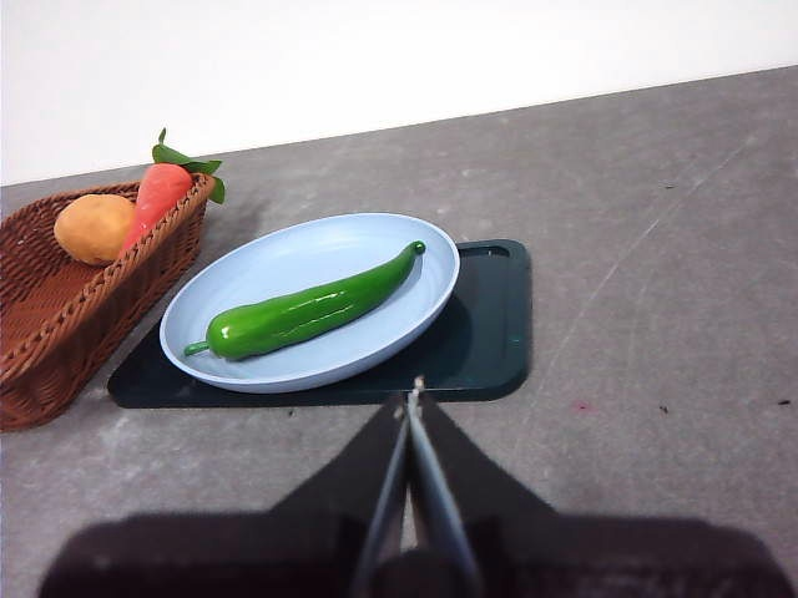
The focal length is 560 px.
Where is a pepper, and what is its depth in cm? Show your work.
Pixel: (308, 308)
Endpoints: (187, 354), (409, 273)
Span in pixels = sqrt((409 - 187)**2 + (354 - 273)**2) = 236 px
Physical span ~ 15.1 cm
Depth = focal length * physical span / span in pixels = 560 * 15.1 / 236 = 35.8 cm
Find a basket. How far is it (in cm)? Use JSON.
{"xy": [55, 318], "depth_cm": 32.6}
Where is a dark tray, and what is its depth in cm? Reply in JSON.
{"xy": [489, 325], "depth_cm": 34.4}
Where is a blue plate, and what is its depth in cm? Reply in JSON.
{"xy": [262, 269], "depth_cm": 43.6}
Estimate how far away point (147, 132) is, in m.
0.783
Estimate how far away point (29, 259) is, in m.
0.500
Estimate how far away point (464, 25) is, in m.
0.664
